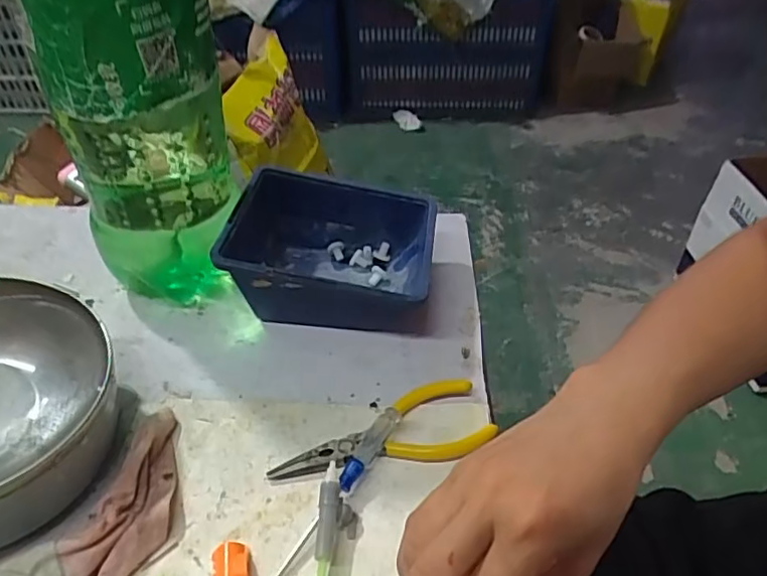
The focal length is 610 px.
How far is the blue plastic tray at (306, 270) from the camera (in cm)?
44.2
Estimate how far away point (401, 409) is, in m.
0.339
